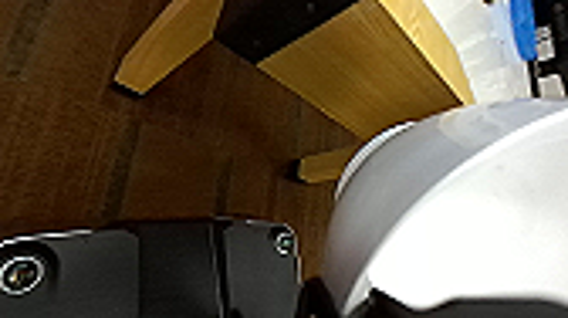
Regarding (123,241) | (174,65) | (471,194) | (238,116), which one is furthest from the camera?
(238,116)

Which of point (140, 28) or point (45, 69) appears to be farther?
point (140, 28)

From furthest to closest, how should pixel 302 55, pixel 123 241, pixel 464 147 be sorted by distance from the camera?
pixel 123 241
pixel 302 55
pixel 464 147

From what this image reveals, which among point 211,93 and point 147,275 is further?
point 211,93

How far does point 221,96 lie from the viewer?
43.59 inches

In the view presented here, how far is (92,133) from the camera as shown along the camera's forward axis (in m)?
0.81

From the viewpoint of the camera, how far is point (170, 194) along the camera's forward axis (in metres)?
0.92

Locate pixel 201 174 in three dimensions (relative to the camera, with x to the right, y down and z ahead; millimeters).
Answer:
(-270, 49, 1002)

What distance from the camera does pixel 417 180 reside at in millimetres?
104

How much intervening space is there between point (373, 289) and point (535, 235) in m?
0.10

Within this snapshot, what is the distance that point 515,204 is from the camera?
15.2 centimetres

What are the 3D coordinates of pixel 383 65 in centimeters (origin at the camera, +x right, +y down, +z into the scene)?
(9.9, -9.2, 30.2)

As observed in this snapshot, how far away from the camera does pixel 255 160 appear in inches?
45.53

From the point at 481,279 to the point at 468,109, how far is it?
90 mm

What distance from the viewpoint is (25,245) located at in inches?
18.81

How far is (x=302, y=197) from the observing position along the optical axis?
1296 millimetres

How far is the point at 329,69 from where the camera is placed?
328mm

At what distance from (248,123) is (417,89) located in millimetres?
888

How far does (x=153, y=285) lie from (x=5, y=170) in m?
0.45

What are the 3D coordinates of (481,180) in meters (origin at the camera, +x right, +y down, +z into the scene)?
(0.099, 0.011, 0.152)

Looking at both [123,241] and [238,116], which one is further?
[238,116]

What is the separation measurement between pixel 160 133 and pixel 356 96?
73.7 centimetres

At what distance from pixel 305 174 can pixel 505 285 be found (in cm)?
103.1
